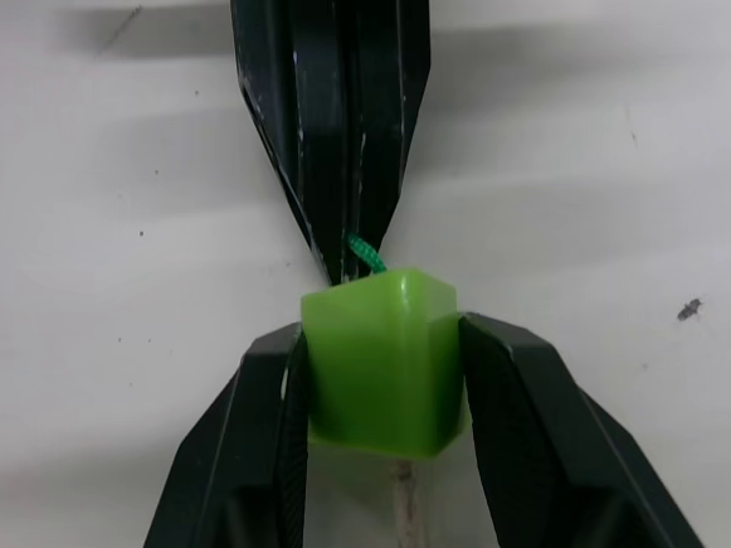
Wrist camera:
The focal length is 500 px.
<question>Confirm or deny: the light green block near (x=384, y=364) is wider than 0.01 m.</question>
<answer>yep</answer>
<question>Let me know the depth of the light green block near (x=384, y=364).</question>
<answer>0.081 m</answer>
